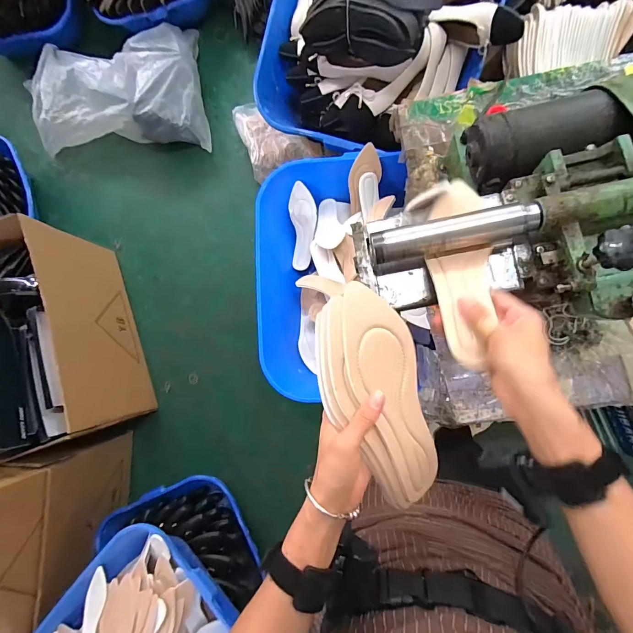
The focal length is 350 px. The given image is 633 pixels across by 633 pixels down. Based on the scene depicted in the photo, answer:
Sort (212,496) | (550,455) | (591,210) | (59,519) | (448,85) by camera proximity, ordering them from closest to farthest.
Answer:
(550,455) < (591,210) < (448,85) < (59,519) < (212,496)

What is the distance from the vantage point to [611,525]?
0.882 feet

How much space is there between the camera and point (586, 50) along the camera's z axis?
783 millimetres

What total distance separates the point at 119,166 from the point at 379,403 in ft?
5.141

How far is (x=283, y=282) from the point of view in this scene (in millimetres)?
926

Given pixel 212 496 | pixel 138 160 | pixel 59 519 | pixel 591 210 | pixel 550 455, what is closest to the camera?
pixel 550 455

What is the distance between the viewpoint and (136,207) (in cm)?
145.4

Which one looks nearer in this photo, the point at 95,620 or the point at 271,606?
the point at 271,606

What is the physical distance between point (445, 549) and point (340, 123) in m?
0.903

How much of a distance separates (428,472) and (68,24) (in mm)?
2137

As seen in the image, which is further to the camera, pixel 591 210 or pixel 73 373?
pixel 73 373

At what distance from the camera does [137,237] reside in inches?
57.25

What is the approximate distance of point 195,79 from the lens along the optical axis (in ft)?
4.453

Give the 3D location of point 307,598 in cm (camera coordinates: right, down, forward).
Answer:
(-0.8, 24.1, 29.9)

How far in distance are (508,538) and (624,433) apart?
827 millimetres

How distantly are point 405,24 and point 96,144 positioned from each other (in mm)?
1305

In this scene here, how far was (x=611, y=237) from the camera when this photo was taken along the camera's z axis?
30.7 centimetres

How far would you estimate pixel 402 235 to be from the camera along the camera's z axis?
1.271 feet

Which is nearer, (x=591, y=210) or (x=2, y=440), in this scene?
(x=591, y=210)

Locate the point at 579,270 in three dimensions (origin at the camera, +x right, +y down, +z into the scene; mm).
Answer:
(273, -48, 363)

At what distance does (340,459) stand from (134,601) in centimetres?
96.4

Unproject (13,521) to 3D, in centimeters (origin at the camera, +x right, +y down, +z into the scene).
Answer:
(-78.2, 53.0, 90.5)

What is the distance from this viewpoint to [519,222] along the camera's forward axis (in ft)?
1.227
